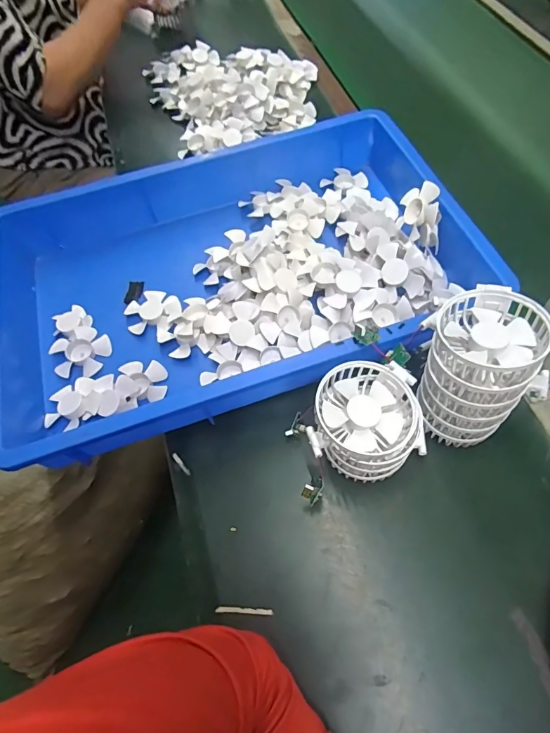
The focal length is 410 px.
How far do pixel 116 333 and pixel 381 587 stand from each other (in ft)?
1.39

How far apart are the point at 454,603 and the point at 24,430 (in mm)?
481

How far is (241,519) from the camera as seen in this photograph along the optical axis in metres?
0.42

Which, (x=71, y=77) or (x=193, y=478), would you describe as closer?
(x=193, y=478)

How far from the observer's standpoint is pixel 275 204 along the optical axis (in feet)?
2.00

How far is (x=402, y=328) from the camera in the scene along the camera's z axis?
42.4cm

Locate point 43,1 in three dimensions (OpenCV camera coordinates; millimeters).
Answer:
(-380, -601, 756)

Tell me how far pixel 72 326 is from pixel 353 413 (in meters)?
0.38

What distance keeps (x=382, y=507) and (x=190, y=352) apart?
0.28 metres

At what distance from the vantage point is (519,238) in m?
0.60

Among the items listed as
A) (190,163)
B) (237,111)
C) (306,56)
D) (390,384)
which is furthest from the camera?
(306,56)

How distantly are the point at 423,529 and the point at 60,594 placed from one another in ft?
2.65

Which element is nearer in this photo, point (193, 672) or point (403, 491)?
point (193, 672)

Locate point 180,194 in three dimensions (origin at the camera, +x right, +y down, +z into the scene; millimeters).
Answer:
(-133, -242, 618)

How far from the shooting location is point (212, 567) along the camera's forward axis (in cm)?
39.9

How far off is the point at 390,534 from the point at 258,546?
0.13 meters

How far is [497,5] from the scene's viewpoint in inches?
34.62

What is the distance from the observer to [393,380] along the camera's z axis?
0.38 m

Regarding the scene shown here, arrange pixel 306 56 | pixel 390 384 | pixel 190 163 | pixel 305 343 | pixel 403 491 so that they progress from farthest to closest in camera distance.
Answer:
pixel 306 56 → pixel 190 163 → pixel 305 343 → pixel 403 491 → pixel 390 384

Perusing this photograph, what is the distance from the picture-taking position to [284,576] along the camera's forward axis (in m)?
0.39

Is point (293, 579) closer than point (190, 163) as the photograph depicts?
Yes

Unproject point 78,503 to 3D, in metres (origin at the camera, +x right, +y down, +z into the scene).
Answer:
(-0.397, 0.281, 0.847)

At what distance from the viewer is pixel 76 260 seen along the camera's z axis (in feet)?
2.09
